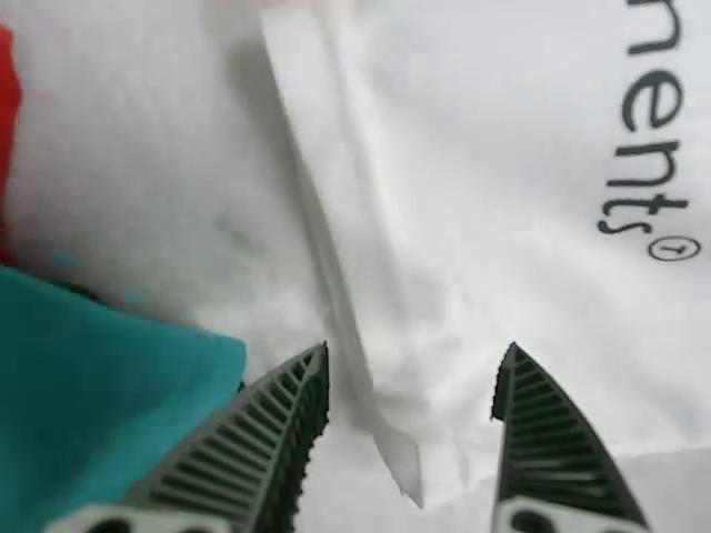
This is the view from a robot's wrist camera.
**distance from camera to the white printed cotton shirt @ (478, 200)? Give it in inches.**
5.2 inches

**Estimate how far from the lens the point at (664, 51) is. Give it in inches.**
4.5 inches

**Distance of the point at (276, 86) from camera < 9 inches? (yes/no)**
yes

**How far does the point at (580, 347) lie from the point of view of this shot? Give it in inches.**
6.1 inches

